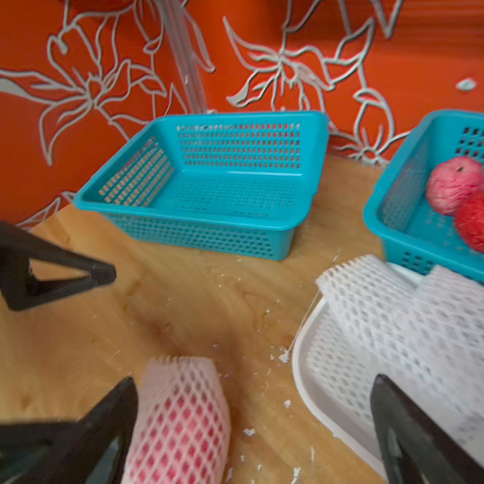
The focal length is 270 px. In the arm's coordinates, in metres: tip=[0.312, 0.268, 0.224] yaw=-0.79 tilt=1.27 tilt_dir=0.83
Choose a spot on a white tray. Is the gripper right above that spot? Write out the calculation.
White tray: at (299, 376)
Where the gripper would land: (292, 478)
Gap right in the picture ≈ 0.015 m
Gap up in the picture ≈ 0.055 m
Picture right, in the arm's axes = (cos(yaw), sin(yaw)) = (cos(-0.79), sin(-0.79)) = (0.704, -0.710)
Picture up, in the arm's axes = (-sin(yaw), cos(yaw)) = (0.710, 0.704)
Move = gap right * picture right + gap up * picture up = 0.015 * (0.704, -0.710) + 0.055 * (0.710, 0.704) = (0.050, 0.028) m
New position = tip + move = (0.312, 0.268) + (0.050, 0.028) = (0.362, 0.296) m
Distance to move = sqrt(0.050^2 + 0.028^2) = 0.057 m
Lined up (within 0.02 m)? 0.057 >= 0.02, so no
